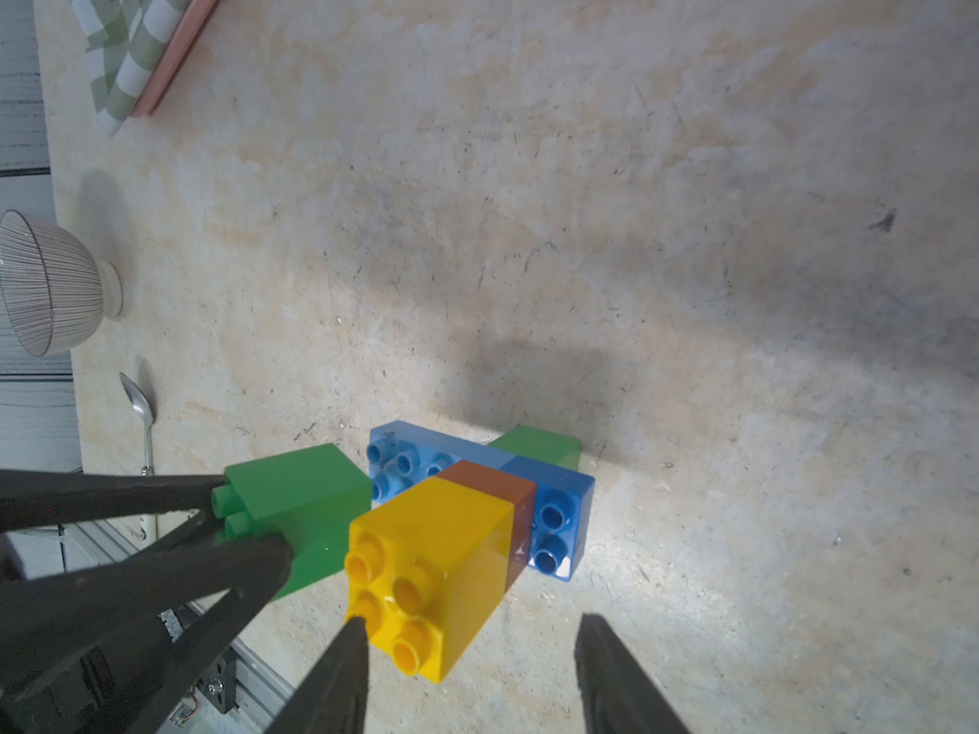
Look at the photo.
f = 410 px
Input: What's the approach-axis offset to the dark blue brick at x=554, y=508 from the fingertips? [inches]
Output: 2.0 inches in the pointing direction.
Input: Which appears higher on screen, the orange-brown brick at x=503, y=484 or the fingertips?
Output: The orange-brown brick at x=503, y=484 is higher in the photo.
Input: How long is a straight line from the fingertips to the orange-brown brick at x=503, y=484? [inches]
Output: 1.9 inches away.
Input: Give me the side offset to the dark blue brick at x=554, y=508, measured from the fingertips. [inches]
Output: 1.0 inches to the right, approximately.
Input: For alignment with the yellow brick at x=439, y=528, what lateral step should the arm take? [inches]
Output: Maybe 0.5 inches to the left.
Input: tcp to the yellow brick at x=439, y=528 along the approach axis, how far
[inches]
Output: Approximately 0.9 inches.
